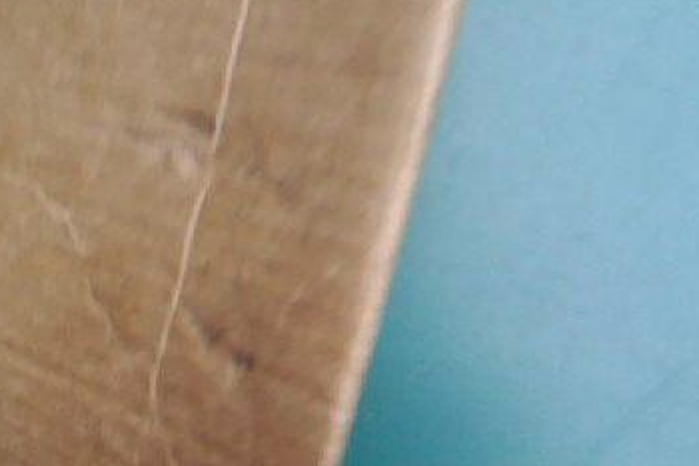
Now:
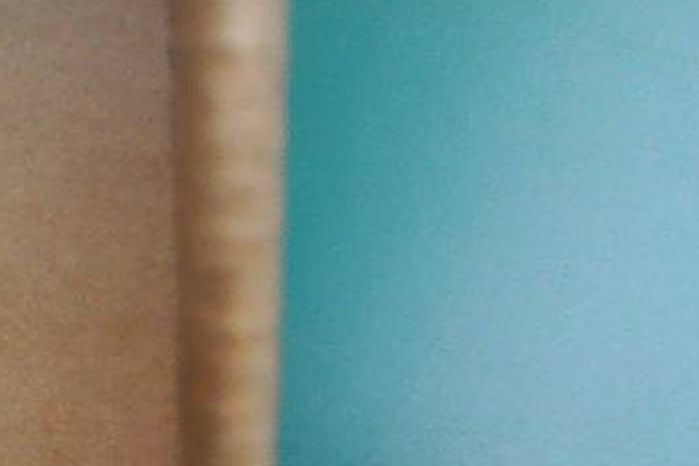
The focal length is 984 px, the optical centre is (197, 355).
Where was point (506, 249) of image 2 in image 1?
out of view
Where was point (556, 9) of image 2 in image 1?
out of view
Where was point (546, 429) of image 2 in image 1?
out of view
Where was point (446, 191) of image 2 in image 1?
out of view
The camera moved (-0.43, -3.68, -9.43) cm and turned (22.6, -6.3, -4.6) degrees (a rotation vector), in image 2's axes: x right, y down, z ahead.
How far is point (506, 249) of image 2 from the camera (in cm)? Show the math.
Same point in image 1: out of view, so can't triangulate
Estimated depth ≈ 35.3 cm
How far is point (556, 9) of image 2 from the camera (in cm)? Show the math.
Same point in image 1: out of view, so can't triangulate
Estimated depth ≈ 38.1 cm
